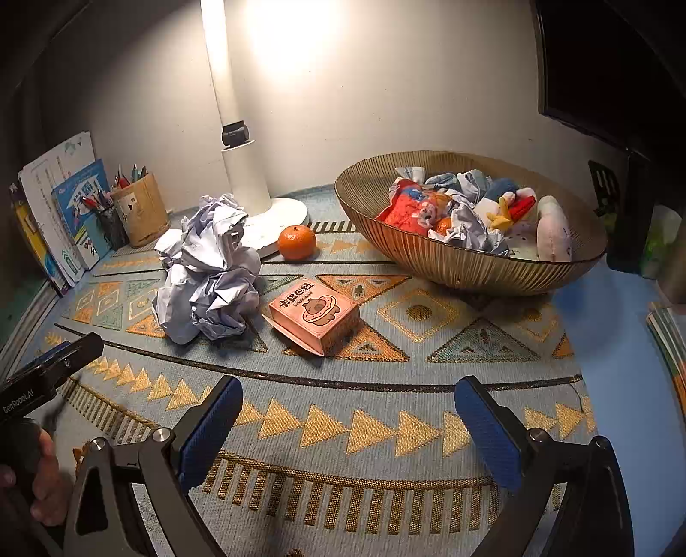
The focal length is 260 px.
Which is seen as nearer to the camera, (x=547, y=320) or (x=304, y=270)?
(x=547, y=320)

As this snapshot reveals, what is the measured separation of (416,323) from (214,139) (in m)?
0.403

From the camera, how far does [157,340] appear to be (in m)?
0.201

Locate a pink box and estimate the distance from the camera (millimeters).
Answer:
[315, 315], 178 millimeters

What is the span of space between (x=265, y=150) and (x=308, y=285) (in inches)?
10.52

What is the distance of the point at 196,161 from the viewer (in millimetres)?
350

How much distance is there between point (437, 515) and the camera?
95mm

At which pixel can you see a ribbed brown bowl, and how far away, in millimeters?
(467,261), 133 millimeters

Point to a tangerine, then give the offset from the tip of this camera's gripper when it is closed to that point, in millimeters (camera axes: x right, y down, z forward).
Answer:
(296, 241), offset (-49, -95, 116)

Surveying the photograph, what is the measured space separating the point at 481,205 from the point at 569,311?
13.0 centimetres

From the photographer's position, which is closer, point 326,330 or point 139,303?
point 326,330

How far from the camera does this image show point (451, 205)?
22.6 cm

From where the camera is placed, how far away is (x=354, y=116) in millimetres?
288

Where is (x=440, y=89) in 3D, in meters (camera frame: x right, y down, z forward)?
(0.121, -0.276, 0.241)

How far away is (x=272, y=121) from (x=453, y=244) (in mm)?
316

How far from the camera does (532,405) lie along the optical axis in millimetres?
127

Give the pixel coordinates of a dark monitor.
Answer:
[608,72]

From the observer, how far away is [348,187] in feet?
0.804

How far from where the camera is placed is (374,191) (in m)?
0.285

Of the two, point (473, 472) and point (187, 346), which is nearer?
point (473, 472)

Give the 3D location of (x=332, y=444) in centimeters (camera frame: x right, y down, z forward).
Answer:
(-0.8, 7.8, 13.2)
